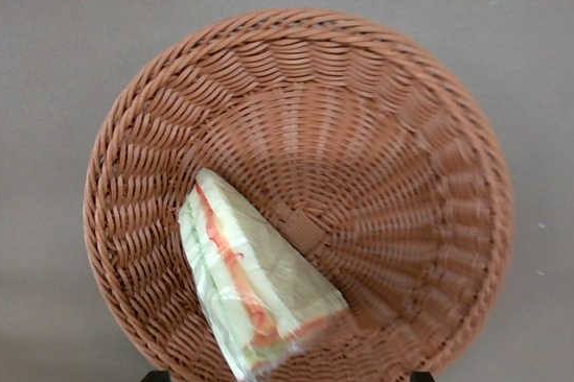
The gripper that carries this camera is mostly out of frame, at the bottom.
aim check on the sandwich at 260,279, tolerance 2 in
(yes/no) Yes.
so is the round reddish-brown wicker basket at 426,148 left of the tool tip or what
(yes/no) No.
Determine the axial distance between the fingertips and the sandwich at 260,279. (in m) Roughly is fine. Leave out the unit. 0.08
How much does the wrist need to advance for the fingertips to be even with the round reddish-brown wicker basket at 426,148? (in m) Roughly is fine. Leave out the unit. 0.15
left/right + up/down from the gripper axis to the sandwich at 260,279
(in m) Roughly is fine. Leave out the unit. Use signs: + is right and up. (-0.02, 0.02)
